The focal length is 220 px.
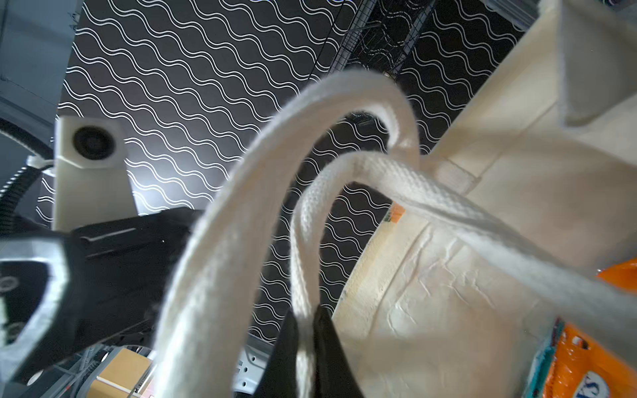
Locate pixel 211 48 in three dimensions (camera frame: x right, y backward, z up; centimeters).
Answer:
(-21.5, -50.4, 30.8)

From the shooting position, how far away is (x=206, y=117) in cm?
53.6

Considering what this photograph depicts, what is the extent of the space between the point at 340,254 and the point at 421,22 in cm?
56.2

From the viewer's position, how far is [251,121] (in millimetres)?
543

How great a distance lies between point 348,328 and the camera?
0.607ft

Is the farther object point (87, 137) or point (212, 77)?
point (212, 77)

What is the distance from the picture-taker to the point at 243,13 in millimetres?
491

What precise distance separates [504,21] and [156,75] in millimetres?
805

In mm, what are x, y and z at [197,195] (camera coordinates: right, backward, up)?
(-282, -578, -6)

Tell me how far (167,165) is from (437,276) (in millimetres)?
607

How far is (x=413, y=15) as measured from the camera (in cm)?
50.0

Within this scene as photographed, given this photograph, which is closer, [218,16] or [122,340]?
[122,340]

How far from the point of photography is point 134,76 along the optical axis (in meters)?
0.51

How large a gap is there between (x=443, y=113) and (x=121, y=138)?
625 millimetres

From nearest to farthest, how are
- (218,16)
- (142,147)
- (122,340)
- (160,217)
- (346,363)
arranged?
1. (346,363)
2. (122,340)
3. (160,217)
4. (218,16)
5. (142,147)

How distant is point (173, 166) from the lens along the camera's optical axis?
56.0 cm

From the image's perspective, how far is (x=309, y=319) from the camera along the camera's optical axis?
0.275ft

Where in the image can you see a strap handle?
(305, 248)
